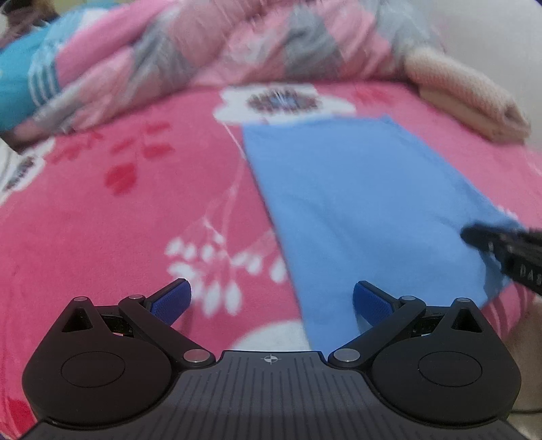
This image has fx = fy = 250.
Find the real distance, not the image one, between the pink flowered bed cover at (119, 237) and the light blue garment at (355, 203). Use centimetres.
The segment joining the pink flowered bed cover at (119, 237) and the light blue garment at (355, 203) has a length of 20.7 centimeters.

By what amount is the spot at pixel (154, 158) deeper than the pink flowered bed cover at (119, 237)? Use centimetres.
The distance from the camera to the spot at pixel (154, 158) exceeds that to the pink flowered bed cover at (119, 237) by 9.6 centimeters.

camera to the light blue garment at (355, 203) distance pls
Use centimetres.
Looking through the camera, the light blue garment at (355, 203) is about 20.2 centimeters away.

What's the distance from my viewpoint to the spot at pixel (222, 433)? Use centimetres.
The estimated depth of the spot at pixel (222, 433) from the camera is 3.6 centimeters.

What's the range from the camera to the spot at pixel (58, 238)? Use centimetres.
The z-distance from the camera to the spot at pixel (58, 238) is 19.8 centimeters.

